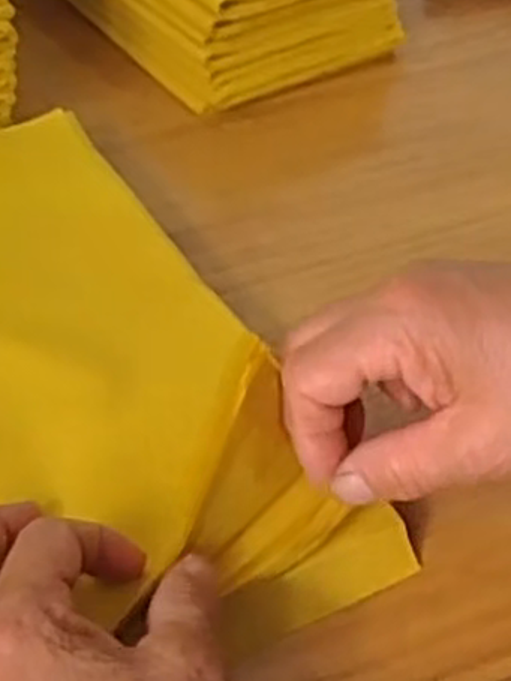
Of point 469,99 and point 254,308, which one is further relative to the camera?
point 469,99

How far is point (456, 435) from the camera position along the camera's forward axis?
302 millimetres

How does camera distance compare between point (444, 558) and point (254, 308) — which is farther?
point (254, 308)

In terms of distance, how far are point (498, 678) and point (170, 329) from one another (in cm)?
18.1

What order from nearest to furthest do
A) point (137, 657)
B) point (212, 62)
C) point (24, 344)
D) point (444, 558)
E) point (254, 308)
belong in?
1. point (137, 657)
2. point (444, 558)
3. point (24, 344)
4. point (254, 308)
5. point (212, 62)

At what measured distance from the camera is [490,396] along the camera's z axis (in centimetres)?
29.5

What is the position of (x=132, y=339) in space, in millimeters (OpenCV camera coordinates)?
(-48, 0, 404)

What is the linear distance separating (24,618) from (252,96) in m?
0.379

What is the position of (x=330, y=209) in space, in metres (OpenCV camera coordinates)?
(0.035, -0.061, 0.513)

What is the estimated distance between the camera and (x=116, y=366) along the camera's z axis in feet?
1.288

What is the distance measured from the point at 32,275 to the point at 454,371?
0.208 meters

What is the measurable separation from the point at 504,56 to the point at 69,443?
1.252 ft

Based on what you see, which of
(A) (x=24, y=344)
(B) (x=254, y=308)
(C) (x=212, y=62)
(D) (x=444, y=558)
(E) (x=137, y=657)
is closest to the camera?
(E) (x=137, y=657)

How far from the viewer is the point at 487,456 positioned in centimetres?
29.9

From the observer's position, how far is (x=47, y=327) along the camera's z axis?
0.410m

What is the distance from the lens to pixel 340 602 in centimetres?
33.6

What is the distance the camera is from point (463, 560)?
1.152 ft

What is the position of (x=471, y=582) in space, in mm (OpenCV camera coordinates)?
(73, 82, 344)

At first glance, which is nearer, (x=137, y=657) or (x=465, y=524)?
(x=137, y=657)

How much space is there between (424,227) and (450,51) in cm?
17.0

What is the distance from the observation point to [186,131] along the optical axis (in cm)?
57.0

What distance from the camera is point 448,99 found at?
23.08 inches

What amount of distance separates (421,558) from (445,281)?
103 millimetres
